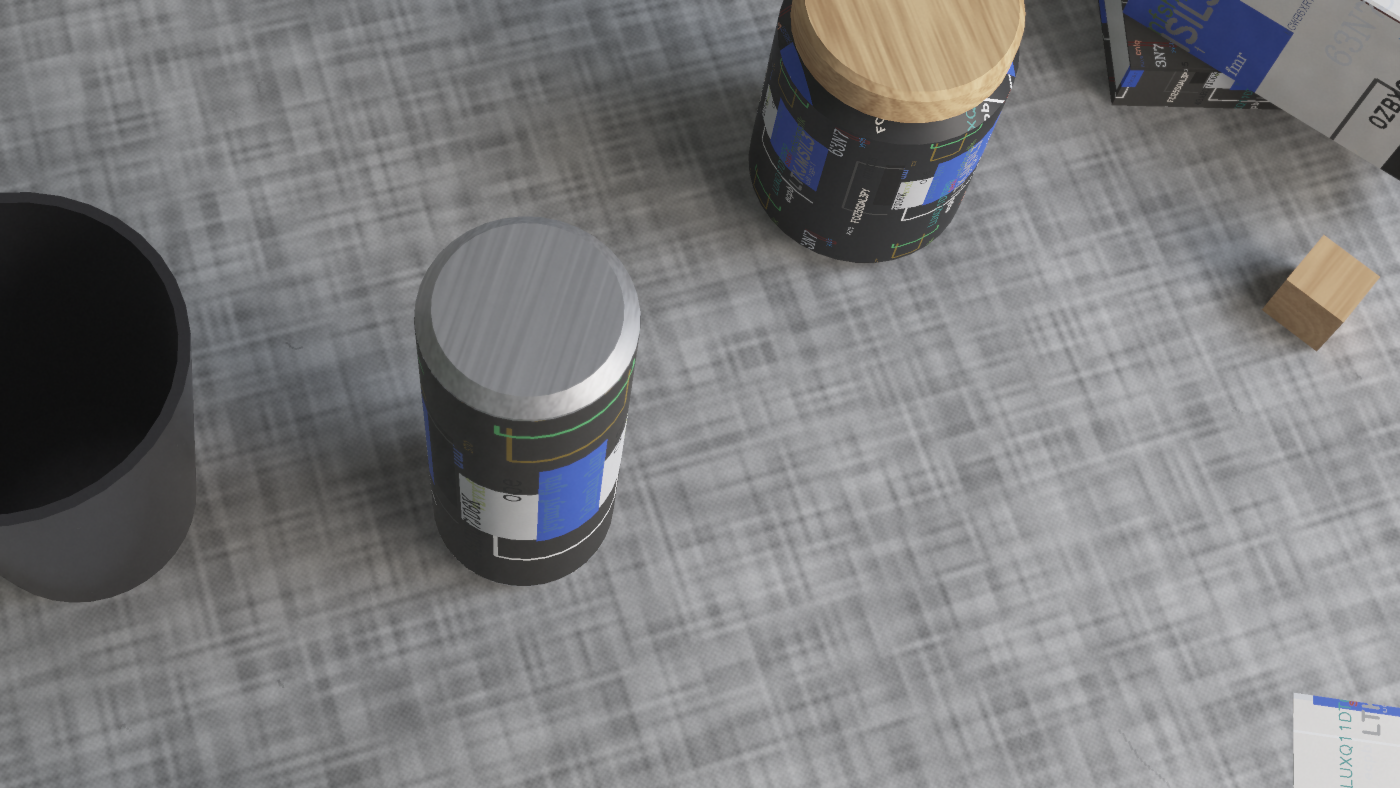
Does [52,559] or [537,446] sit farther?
[52,559]

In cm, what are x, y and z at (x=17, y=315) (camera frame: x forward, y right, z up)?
(52.2, -18.5, 2.1)

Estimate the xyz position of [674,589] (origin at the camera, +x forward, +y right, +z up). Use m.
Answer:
(0.565, -0.007, -0.057)

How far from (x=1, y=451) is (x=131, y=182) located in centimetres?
9.7

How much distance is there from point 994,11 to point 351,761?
27.6 centimetres

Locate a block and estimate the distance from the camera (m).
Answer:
[1321,293], 0.600 m

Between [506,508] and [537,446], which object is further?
[506,508]

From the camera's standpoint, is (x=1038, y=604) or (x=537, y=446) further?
(x=1038, y=604)

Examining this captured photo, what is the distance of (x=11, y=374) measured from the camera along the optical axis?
541 mm

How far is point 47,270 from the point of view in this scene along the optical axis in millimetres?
508

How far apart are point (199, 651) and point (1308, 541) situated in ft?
1.091

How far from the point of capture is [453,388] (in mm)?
442

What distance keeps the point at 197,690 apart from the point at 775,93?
0.238 metres

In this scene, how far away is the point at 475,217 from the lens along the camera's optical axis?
1.994 feet

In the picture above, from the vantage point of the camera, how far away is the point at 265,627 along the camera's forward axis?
1.802ft

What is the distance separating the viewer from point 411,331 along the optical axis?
0.590m

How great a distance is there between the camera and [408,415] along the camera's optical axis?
57.9cm

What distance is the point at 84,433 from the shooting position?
22.17 inches
